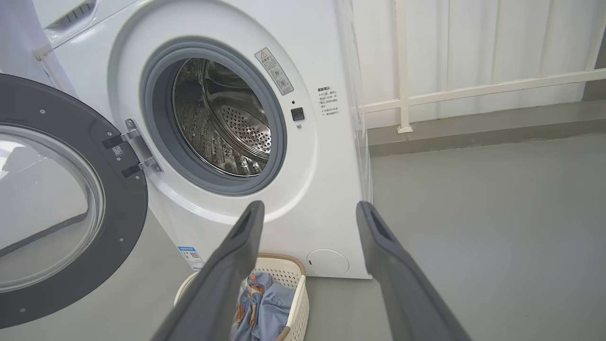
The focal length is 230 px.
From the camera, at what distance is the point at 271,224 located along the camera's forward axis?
20.77 inches

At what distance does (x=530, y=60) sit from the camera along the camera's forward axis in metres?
0.919

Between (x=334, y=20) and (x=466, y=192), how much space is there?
0.746 m

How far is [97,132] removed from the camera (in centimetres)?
44.5

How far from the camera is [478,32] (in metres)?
0.923

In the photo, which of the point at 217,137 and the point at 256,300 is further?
the point at 217,137

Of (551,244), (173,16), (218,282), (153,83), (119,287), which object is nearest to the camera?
(218,282)

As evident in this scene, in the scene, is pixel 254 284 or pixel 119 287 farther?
pixel 119 287

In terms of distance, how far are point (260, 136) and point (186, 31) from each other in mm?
424

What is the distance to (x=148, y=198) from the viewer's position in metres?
0.597

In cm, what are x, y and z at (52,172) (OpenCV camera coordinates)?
(-44.9, 0.4, 40.1)

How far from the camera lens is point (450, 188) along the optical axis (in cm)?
80.5

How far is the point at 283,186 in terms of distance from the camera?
1.614 feet

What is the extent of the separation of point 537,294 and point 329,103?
57.0 centimetres

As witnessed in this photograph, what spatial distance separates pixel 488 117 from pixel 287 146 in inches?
44.40

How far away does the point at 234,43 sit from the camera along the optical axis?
1.216 feet

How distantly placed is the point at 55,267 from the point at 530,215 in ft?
3.714

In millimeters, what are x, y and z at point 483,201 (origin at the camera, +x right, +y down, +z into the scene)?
(574, 100, 714)

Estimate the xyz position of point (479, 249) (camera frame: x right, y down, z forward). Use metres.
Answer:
(0.450, 0.200, 0.571)

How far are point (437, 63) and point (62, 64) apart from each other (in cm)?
126.2

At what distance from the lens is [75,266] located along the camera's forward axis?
441mm

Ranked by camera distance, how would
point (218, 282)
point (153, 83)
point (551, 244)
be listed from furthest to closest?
point (551, 244)
point (153, 83)
point (218, 282)

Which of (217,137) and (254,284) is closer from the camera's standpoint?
(254,284)
